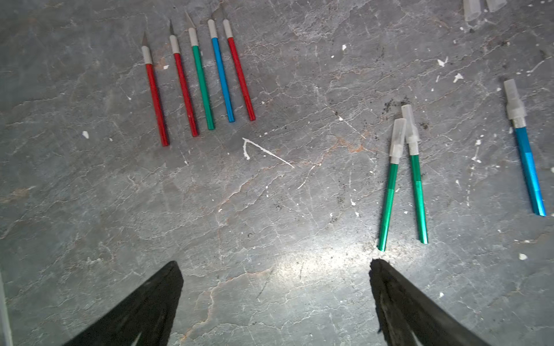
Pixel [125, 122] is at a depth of 24 centimeters.
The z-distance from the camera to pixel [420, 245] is 22 centimeters.
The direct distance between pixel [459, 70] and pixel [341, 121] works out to 14 centimeters.
